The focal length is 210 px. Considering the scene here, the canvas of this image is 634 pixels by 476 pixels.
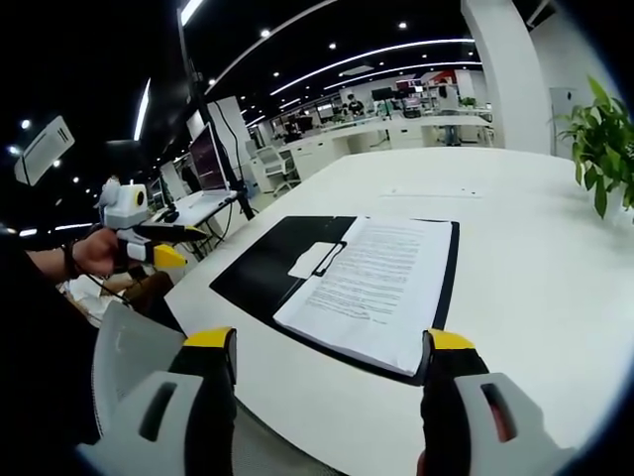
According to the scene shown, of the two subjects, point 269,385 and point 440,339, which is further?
point 269,385

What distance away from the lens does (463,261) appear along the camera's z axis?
0.283 meters

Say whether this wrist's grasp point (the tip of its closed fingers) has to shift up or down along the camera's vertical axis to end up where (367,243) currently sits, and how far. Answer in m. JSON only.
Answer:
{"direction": "up", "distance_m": 0.060}

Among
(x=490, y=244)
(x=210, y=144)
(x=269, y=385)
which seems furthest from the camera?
(x=210, y=144)

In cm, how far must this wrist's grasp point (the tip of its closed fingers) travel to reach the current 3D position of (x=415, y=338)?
13.5

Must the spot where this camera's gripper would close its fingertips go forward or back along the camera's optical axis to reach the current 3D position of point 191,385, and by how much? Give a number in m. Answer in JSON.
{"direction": "back", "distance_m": 0.055}

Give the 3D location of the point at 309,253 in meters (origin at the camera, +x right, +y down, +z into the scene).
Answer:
(-0.032, 0.022, 0.436)

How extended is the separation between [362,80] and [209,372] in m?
6.695

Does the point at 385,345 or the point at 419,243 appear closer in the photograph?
the point at 385,345

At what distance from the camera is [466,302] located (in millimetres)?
225

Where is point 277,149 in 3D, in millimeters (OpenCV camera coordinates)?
(-802, -1601, 3280)

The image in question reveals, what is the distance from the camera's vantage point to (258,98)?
4528 mm

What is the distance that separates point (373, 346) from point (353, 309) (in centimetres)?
6.6

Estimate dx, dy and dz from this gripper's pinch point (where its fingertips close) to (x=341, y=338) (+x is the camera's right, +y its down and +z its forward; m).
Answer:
(0.016, 0.055, 0.112)

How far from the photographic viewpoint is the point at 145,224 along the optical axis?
25.8 cm

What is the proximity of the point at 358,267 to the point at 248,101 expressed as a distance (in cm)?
602.7

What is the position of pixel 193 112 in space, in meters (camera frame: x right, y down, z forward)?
(-3.043, -3.023, 3.456)

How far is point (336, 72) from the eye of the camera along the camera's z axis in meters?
4.447

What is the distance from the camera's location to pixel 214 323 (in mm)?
338

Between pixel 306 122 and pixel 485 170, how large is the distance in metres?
5.033

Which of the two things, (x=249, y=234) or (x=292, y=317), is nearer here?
(x=292, y=317)

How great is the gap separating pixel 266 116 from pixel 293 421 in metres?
6.325

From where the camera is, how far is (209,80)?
8.580 feet

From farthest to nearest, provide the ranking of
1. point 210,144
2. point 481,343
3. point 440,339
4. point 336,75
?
1. point 336,75
2. point 210,144
3. point 481,343
4. point 440,339

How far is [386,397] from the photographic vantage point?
16.9 centimetres

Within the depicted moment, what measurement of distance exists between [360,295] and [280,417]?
0.199 meters

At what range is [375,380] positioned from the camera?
0.623 ft
